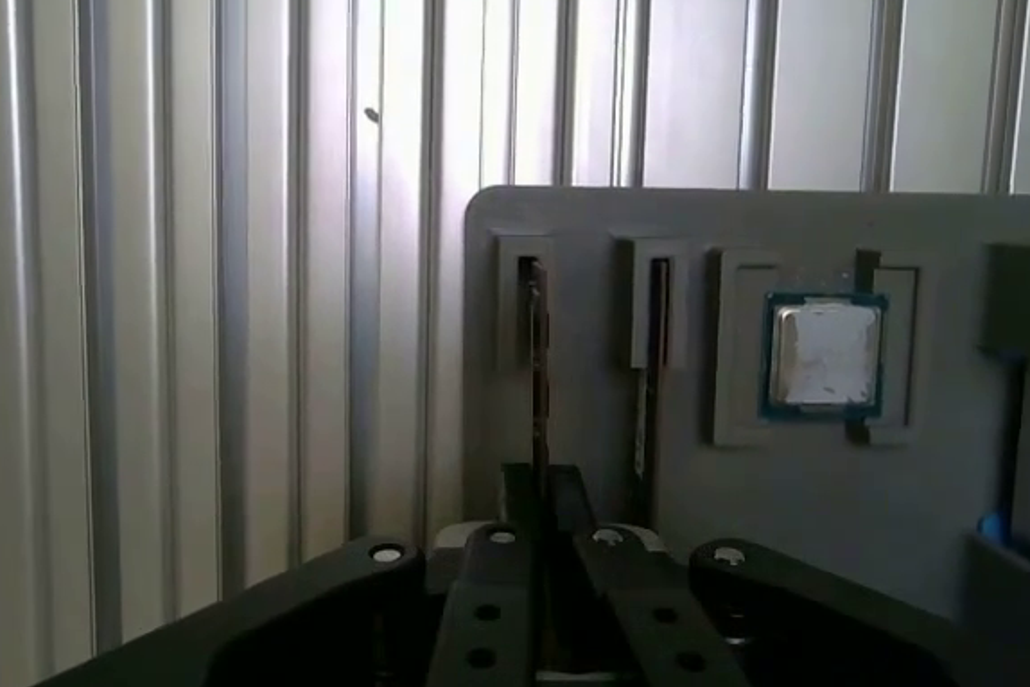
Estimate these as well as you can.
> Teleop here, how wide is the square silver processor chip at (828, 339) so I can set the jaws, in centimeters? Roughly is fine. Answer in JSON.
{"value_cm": 3}
